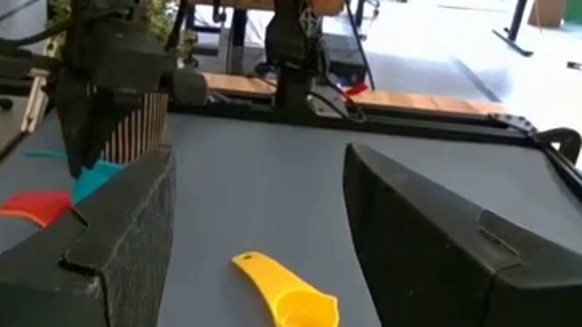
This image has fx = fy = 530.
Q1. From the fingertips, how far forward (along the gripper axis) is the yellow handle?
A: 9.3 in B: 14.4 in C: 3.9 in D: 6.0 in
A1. A

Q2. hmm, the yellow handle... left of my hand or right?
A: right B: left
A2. A

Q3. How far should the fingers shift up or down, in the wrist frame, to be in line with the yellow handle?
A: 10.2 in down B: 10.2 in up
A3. A

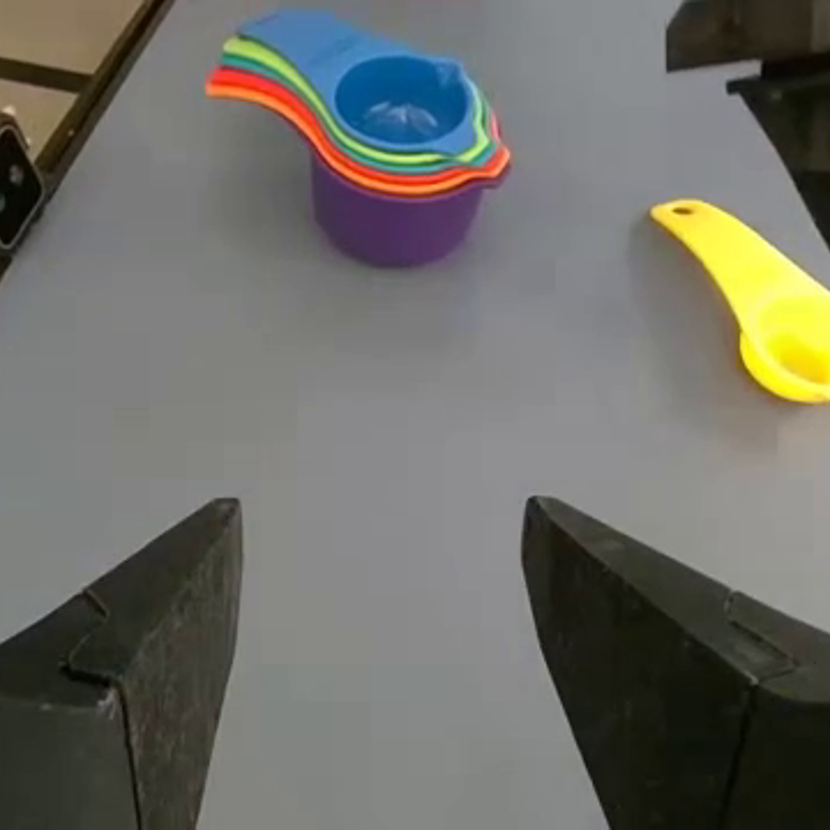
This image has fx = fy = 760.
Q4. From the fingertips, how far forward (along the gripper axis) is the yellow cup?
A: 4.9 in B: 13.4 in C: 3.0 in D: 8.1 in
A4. D

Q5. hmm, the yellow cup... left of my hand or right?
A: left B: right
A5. B

